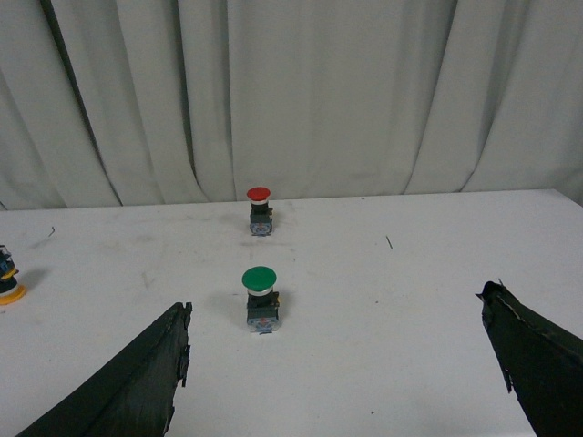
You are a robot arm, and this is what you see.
the round cap located at <260, 278> grip opening: 4 centimeters
estimated depth of the round cap located at <260, 278>: 40 centimeters
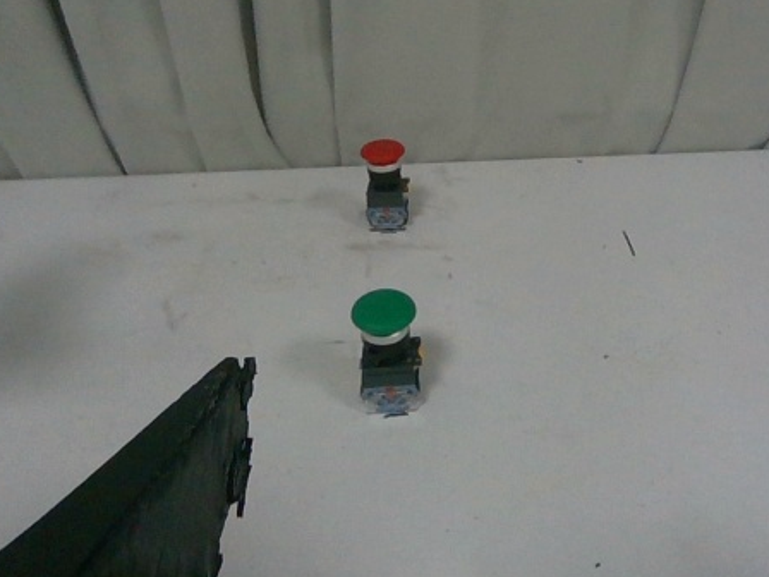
estimated depth of the round cap located at <381, 311>: 40 centimeters
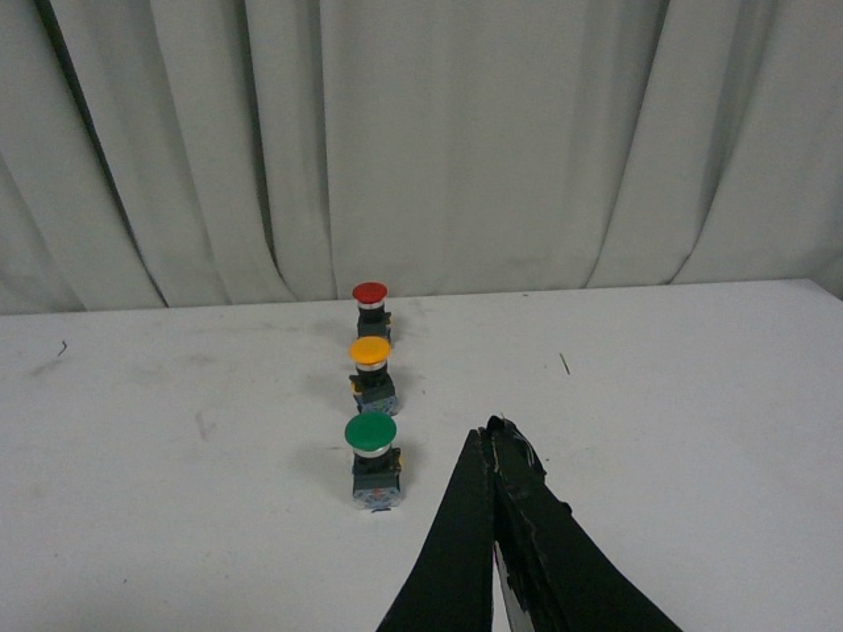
estimated depth of the green button located at <370, 431>: 38 centimeters
